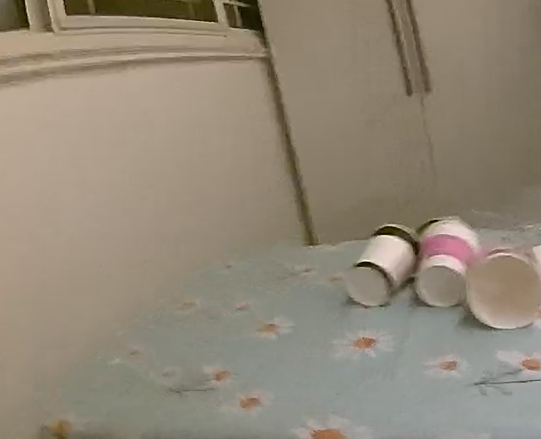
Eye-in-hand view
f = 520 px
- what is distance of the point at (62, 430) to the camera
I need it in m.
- about 0.49 metres
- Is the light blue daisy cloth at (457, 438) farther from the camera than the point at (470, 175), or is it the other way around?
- the point at (470, 175)
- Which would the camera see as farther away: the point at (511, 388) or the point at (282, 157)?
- the point at (282, 157)
